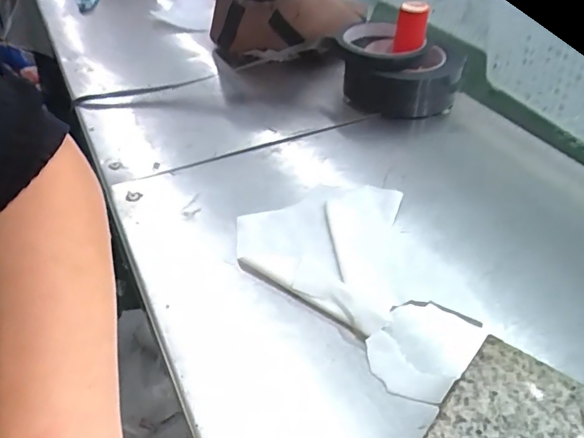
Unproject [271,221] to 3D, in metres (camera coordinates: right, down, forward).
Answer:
(-0.016, 0.002, 0.388)

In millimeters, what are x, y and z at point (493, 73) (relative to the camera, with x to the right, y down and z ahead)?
(272, -197, 659)

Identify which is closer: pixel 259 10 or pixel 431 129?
pixel 431 129

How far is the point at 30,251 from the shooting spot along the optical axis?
22.5cm

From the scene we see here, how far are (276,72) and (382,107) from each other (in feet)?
0.511

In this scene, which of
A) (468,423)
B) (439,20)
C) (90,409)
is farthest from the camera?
(439,20)

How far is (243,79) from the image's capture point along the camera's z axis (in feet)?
1.845

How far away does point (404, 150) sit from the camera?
48.2cm

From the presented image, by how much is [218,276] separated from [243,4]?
1.204ft

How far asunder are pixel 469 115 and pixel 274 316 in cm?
33.2

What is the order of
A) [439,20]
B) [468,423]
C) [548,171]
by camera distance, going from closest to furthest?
[468,423]
[548,171]
[439,20]

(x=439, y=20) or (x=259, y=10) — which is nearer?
(x=259, y=10)

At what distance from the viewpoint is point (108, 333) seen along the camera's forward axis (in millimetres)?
219

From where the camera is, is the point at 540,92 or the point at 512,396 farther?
the point at 540,92

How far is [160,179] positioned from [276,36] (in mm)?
256

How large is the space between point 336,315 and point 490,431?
10.9 cm

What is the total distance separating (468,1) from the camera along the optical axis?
0.759 metres

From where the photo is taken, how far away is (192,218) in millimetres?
390

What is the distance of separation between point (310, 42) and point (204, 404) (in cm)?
40.7

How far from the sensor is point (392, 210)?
0.401 metres

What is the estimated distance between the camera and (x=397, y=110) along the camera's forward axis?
50.5cm

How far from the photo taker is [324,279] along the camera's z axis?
33.3 centimetres

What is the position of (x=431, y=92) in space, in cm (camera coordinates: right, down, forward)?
(14.4, -13.1, 50.6)
